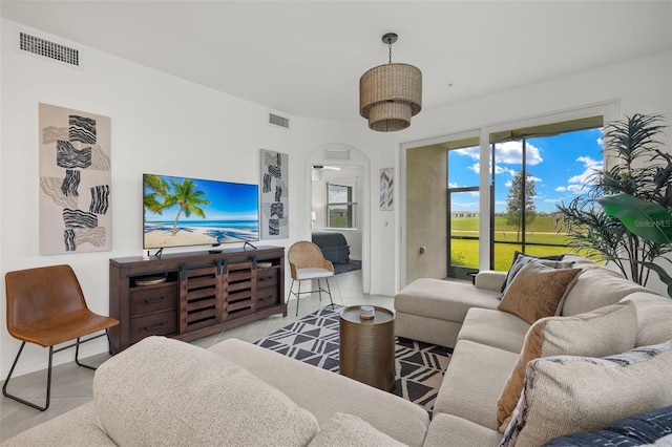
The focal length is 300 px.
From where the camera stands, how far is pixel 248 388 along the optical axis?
26.5 inches

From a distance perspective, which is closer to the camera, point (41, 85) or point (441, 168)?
point (41, 85)

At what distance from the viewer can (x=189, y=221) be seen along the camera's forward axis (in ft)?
10.5

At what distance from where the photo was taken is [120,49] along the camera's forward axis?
275 cm

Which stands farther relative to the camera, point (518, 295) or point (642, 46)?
point (642, 46)

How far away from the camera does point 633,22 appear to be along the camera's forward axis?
2.41m

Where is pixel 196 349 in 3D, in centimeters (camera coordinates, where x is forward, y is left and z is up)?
(95, 44, -40)

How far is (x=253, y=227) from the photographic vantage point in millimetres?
3846

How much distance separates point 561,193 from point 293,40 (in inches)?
132

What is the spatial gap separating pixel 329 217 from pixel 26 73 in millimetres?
6511

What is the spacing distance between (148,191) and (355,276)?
403cm

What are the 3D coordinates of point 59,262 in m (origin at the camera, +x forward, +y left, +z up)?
(2.55, 2.36, -0.34)

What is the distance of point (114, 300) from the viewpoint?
8.51 ft

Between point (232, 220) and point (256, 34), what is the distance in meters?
1.99

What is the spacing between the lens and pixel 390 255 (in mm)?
4684

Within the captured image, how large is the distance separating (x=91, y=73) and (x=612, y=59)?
499 centimetres

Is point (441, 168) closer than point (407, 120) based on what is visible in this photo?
No

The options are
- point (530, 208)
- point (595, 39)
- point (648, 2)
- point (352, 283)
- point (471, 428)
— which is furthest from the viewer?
point (352, 283)

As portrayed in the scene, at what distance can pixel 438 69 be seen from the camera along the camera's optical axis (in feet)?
10.4

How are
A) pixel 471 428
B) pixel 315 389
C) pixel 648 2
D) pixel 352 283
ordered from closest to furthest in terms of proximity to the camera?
1. pixel 471 428
2. pixel 315 389
3. pixel 648 2
4. pixel 352 283

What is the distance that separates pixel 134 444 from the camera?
0.71m

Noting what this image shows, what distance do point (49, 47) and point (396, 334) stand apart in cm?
395

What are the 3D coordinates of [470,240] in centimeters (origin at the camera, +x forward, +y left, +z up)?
(419, -189, -24)
